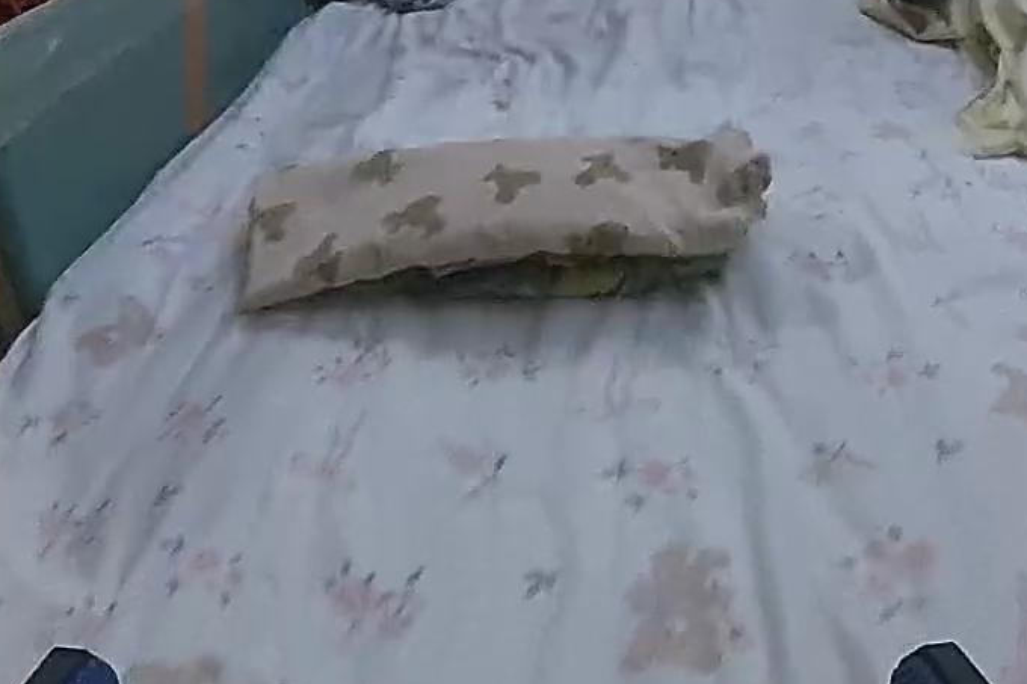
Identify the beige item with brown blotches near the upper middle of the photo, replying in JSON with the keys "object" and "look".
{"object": "folded or rolled bundle of fabric", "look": "beige with brown blotches, with a darker greenish layer showing underneath"}

Of the item at (505, 219) and the bed at (693, 446), which has the smaller depth?
The bed.

Give the true size of the item at (505, 219) along its longest axis. In meters, please.
About 0.373 meters.

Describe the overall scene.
A pale sheet with a faded pink and grey floral print covers a bed-like surface, and a patterned cloth bundle lies across it. A teal panel with an orange vertical strip is at the upper left, and some pale yellowish-green fabric is at the upper right. The dark tips of a gripper show at the two bottom corners.

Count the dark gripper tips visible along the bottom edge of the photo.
There are two dark gripper tips.

